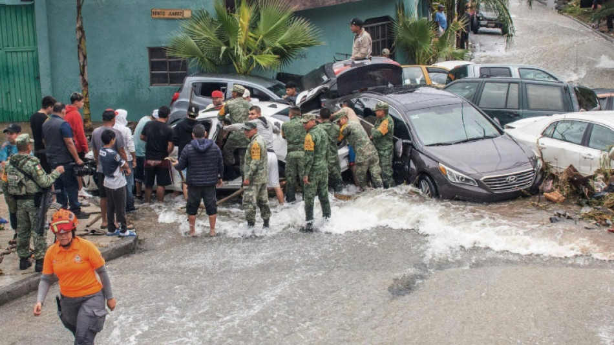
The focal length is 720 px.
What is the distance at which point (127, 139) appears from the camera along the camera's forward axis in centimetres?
1112

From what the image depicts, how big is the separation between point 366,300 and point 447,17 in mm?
19925

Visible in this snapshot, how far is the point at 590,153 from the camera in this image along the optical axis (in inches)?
437

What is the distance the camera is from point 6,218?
11.2 metres

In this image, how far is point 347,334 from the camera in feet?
22.6

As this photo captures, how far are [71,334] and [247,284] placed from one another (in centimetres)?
204

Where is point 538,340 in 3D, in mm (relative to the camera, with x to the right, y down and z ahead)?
(2121, 1537, 6633)

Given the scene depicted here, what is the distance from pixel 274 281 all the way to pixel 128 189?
13.2 feet

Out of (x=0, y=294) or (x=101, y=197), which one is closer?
(x=0, y=294)

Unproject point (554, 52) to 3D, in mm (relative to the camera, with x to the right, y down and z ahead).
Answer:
(10430, -5044, 30484)

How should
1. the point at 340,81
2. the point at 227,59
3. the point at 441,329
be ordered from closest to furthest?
the point at 441,329, the point at 340,81, the point at 227,59

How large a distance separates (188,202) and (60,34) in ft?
34.3

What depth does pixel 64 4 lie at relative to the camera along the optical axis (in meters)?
18.6

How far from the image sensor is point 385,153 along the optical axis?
11.9m

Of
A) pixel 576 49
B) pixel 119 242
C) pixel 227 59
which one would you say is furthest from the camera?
pixel 576 49

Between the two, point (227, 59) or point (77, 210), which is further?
point (227, 59)

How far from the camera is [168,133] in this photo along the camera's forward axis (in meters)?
11.7

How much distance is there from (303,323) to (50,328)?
2.59 metres

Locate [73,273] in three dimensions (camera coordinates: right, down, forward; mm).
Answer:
(-1963, 847, 6070)

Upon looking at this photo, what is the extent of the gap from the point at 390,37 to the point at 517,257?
14.9m

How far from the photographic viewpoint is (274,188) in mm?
11539

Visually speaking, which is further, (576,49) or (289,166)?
(576,49)

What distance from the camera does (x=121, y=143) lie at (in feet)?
35.3
